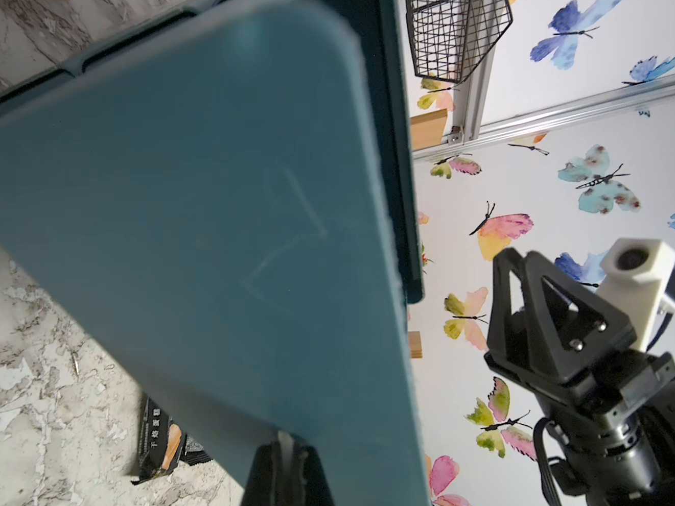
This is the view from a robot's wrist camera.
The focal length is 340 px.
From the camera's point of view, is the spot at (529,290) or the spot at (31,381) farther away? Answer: the spot at (529,290)
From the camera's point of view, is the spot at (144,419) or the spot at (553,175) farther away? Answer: the spot at (553,175)
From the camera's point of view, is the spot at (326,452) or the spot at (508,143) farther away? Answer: the spot at (508,143)
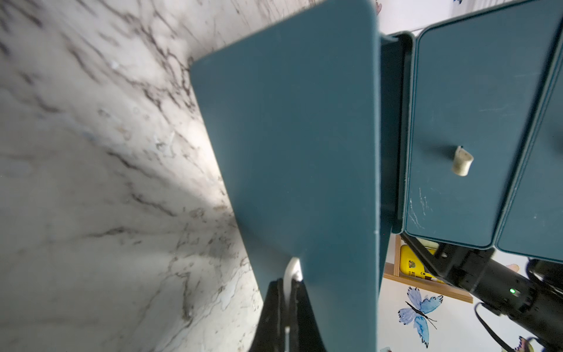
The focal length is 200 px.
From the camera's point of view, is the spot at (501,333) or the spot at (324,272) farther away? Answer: the spot at (501,333)
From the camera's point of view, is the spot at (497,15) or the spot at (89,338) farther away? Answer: the spot at (497,15)
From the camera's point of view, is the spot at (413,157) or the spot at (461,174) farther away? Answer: the spot at (413,157)
